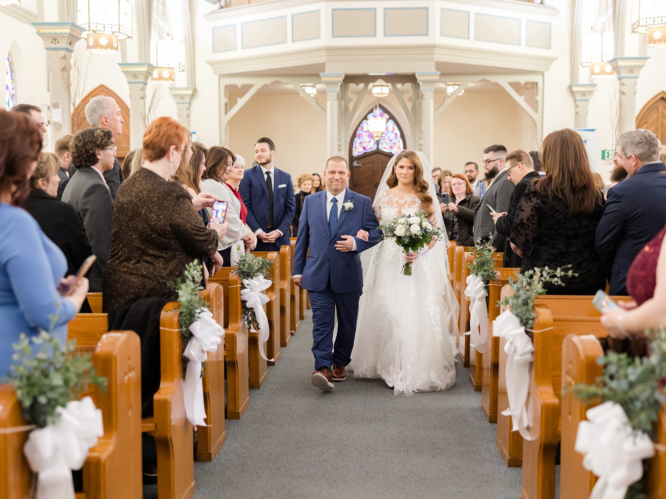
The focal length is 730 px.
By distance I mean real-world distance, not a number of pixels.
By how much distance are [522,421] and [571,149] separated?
159 cm

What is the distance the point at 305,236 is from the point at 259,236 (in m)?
1.59

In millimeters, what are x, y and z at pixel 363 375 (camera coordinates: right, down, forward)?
(266, 1113, 6446)

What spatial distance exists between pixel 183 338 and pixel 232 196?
265 centimetres

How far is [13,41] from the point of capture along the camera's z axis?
14.4 metres

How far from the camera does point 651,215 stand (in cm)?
413

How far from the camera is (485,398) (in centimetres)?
546

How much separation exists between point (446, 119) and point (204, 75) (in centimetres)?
687

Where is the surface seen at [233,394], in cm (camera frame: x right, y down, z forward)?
(-72, 105, 528)

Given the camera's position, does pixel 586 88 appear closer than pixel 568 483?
No

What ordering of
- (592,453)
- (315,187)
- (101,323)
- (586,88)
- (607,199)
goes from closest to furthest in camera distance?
(592,453)
(101,323)
(607,199)
(315,187)
(586,88)

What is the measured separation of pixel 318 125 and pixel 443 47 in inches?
247

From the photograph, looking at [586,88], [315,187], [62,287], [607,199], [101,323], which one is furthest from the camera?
[586,88]

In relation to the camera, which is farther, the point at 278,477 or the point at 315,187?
the point at 315,187

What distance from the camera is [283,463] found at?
14.6 feet

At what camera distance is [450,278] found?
8.46 m

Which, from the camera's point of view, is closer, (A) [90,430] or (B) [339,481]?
(A) [90,430]

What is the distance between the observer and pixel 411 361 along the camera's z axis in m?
6.07

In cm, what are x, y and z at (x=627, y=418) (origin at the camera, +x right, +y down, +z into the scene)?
(87, 50, 215)

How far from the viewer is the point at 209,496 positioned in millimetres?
3969

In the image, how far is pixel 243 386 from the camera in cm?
552

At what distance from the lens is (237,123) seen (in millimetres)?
20244

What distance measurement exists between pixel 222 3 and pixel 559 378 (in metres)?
15.7
